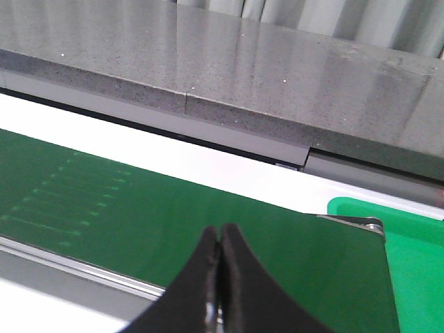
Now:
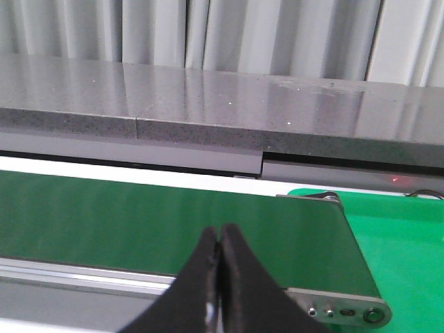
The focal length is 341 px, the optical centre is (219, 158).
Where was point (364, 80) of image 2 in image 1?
[438, 57]
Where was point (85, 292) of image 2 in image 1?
[126, 296]
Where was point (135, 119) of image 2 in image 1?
[185, 95]
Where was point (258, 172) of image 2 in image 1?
[301, 164]
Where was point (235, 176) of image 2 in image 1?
[277, 164]
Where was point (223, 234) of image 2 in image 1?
on the gripper
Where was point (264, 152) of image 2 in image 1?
[312, 148]
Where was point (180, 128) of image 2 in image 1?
[229, 111]
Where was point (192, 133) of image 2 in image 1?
[241, 117]
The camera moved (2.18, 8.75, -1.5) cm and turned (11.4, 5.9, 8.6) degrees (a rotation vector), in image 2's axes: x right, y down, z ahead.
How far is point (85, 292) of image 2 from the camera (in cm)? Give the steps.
In image 1: (126, 296)
Lens distortion: small
Without the rotation = (126, 296) rotated by (-11.4, -5.9, -8.6) degrees = (105, 407)
Parallax in y = 407 - 292 = 115 px
Pixels from centre = 407 - 158 = 249 px
Depth = (focal length * move down - pixels from centre * move ahead) / parallax = (341 * 8.75 - 249 * (-1.5)) / 115 = (2983.75 - (-373.5)) / 115 = 3357.25 / 115 = 29.2 cm
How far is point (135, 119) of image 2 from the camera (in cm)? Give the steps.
In image 1: (185, 95)
Lens distortion: small
Without the rotation = (185, 95) rotated by (-11.4, -5.9, -8.6) degrees = (146, 171)
Parallax in y = 171 - 119 = 52 px
Pixels from centre = 171 - 158 = 13 px
Depth = (focal length * move down - pixels from centre * move ahead) / parallax = (341 * 8.75 - 13 * (-1.5)) / 52 = (2983.75 - (-19.5)) / 52 = 3003.25 / 52 = 57.8 cm
